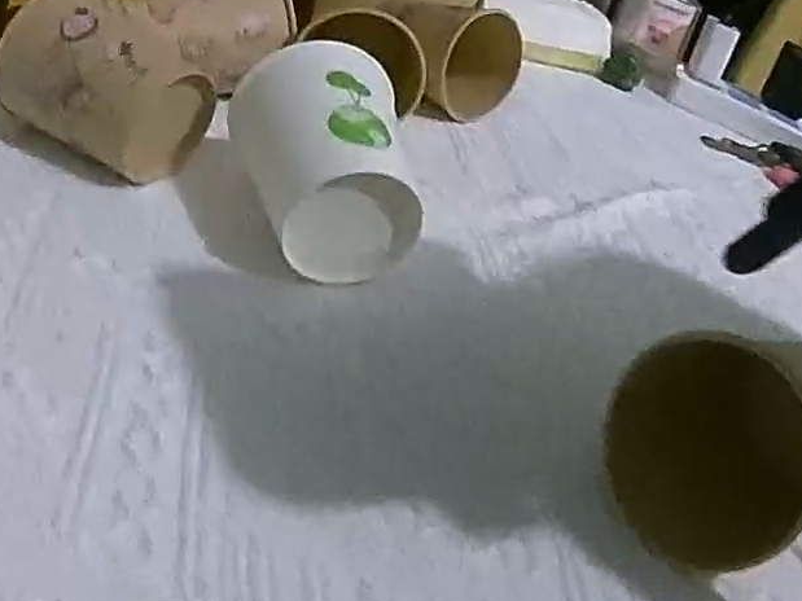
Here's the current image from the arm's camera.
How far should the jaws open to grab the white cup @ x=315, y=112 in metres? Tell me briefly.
Width-wise, the white cup @ x=315, y=112 comes in at 0.057 m.
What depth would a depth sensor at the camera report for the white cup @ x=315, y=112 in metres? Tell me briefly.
Measured from the camera, the white cup @ x=315, y=112 is 0.279 m away.
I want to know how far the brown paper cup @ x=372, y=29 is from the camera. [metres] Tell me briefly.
The z-distance from the camera to the brown paper cup @ x=372, y=29 is 0.379 m.
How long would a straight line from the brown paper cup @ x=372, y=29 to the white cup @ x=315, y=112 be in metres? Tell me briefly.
distance from the brown paper cup @ x=372, y=29 to the white cup @ x=315, y=112 is roughly 0.134 m
